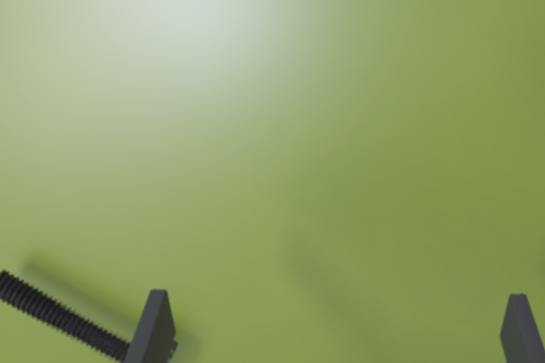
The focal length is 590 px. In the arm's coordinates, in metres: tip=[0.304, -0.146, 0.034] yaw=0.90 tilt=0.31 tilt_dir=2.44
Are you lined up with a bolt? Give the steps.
Bolt: pixel (59, 316)
Spot straight below the gripper: (337, 216)
Offset right in the image ≈ -0.079 m
Offset up in the image ≈ -0.027 m
Image right, in the arm's axes = (cos(yaw), sin(yaw)) = (cos(0.90), sin(0.90)) = (0.622, 0.783)
Image up, in the arm's axes = (-sin(yaw), cos(yaw)) = (-0.783, 0.622)
Move = offset right × image right + offset up × image up = -0.079 × (0.622, 0.783) + (-0.027) × (-0.783, 0.622) = (-0.028, -0.079) m
Goal = tip + move = (0.304, -0.146) + (-0.028, -0.079) = (0.276, -0.225) m
Distance to move = √((-0.028)² + (-0.079)²) = 0.084 m
Lined up (within 0.02 m)? 0.084 ≥ 0.02, so no
